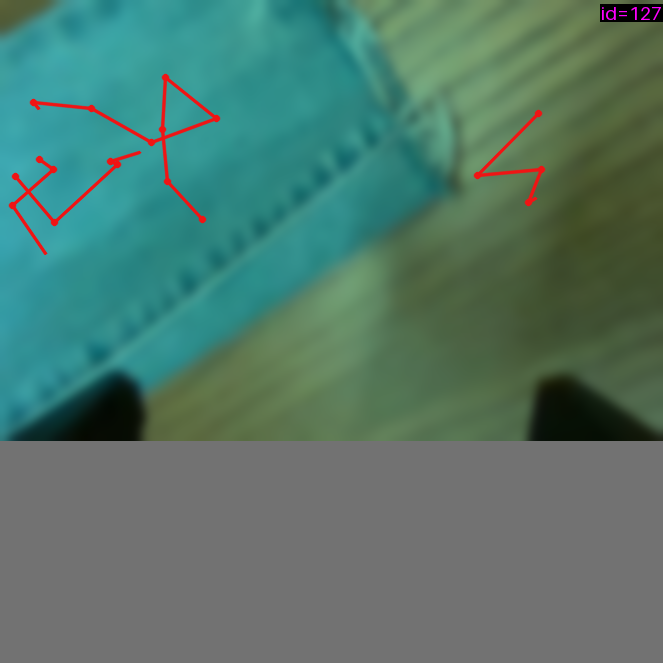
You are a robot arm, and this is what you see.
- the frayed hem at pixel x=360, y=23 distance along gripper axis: 0.13 m
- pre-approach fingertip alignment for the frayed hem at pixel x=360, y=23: 0.01 m right / 0.04 m up
